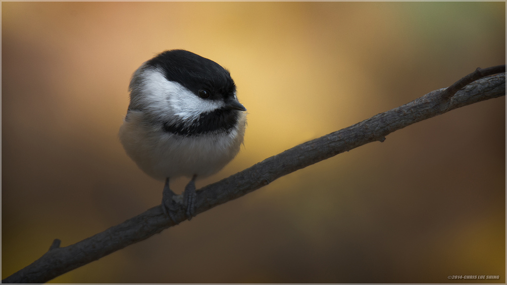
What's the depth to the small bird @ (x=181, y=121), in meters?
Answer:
The distance from the camera to the small bird @ (x=181, y=121) is 0.184 meters.
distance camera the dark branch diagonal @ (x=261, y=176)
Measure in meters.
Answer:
The range from the camera to the dark branch diagonal @ (x=261, y=176) is 0.181 meters.
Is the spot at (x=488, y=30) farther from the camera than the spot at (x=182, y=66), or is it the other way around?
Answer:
Comparing the spot at (x=488, y=30) with the spot at (x=182, y=66), the object at greater depth is the spot at (x=488, y=30).
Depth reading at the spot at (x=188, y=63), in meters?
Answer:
The spot at (x=188, y=63) appears at a camera distance of 0.180 meters.
